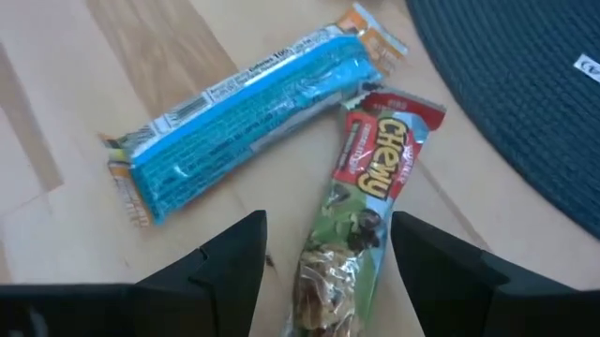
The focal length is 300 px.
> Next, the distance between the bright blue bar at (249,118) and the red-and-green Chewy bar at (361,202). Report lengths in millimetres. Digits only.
54
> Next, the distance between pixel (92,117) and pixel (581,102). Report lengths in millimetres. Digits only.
227
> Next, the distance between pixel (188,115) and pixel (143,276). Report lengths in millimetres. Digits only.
65
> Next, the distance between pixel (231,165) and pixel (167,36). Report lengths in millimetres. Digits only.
81
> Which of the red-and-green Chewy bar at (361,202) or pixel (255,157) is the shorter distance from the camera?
red-and-green Chewy bar at (361,202)
